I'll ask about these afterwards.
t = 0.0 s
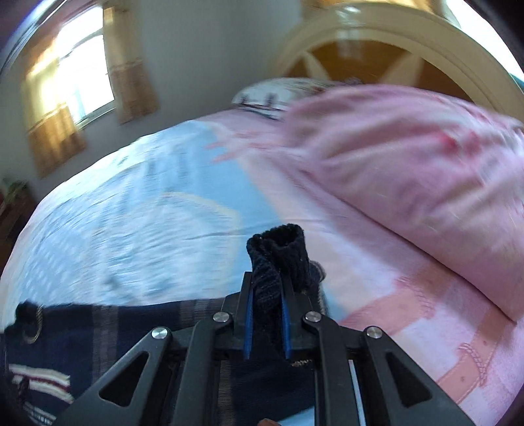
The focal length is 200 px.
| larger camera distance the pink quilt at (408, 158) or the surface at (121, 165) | the surface at (121, 165) |
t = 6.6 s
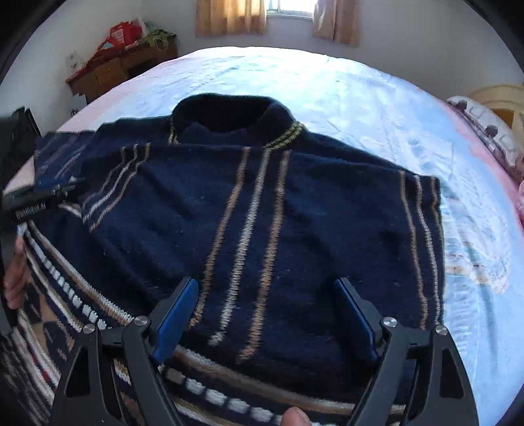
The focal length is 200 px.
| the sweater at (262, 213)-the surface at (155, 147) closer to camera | the sweater at (262, 213) |
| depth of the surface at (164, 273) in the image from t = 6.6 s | 0.109 m |
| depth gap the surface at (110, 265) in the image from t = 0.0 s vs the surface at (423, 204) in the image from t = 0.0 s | 0.088 m |
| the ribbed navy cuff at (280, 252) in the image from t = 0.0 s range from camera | 0.116 m |
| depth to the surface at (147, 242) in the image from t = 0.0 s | 0.298 m |
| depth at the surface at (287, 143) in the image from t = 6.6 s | 0.178 m |
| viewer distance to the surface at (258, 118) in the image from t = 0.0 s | 0.752 m |
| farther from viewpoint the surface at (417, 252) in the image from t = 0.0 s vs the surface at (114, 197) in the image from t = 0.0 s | the surface at (114, 197) in the image from t = 0.0 s |
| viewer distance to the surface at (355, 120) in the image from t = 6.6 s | 0.251 m |
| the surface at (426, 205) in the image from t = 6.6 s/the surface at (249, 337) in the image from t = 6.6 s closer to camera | the surface at (249, 337) in the image from t = 6.6 s |
